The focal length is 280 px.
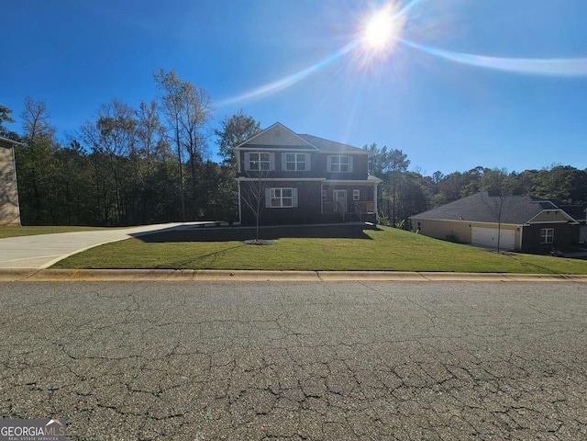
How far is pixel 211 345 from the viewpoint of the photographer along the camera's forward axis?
3.17 meters

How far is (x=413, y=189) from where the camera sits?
53.6m

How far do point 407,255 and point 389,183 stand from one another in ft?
157

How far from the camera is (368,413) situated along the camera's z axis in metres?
2.22

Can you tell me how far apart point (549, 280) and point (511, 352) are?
5.99 m

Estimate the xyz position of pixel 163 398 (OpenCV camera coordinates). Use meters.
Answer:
(-1.07, 1.47, 2.30)

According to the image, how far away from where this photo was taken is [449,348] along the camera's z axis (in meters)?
3.33

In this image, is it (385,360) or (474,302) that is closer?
(385,360)

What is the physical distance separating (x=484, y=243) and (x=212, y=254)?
2888 cm

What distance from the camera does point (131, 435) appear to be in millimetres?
1903

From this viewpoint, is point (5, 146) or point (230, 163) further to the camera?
point (230, 163)

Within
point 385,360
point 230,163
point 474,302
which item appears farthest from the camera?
point 230,163

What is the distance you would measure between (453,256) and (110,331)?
1053 cm

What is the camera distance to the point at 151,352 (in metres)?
2.98

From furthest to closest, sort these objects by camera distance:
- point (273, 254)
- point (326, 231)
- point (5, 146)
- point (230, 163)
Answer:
point (230, 163), point (5, 146), point (326, 231), point (273, 254)

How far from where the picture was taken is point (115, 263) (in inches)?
264

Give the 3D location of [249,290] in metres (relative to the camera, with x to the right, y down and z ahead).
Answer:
(-0.84, 1.33, 5.27)

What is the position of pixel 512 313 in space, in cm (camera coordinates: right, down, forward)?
(360, 153, 459)

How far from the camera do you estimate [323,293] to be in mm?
5285

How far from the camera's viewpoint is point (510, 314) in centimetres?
455

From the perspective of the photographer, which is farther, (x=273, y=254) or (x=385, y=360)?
(x=273, y=254)

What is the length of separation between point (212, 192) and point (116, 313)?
31.7 m

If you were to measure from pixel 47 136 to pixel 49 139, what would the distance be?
324mm
